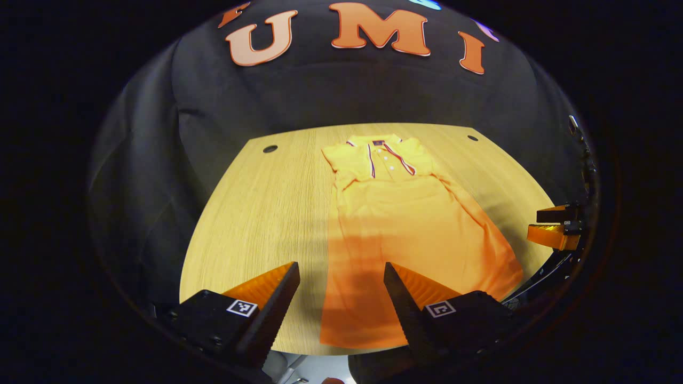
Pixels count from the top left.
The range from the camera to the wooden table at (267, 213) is 30.6 cm.
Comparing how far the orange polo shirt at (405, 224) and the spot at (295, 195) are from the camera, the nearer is the orange polo shirt at (405, 224).
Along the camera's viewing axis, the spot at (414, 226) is 24.7 cm out.
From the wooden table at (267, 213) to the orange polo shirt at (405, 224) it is 25.1 cm.
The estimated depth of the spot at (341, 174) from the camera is 37.1 cm.
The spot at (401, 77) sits 46.9 cm from the camera.
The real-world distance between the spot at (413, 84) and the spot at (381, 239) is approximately 66.1 cm.
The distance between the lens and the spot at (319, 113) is 59.9 cm.
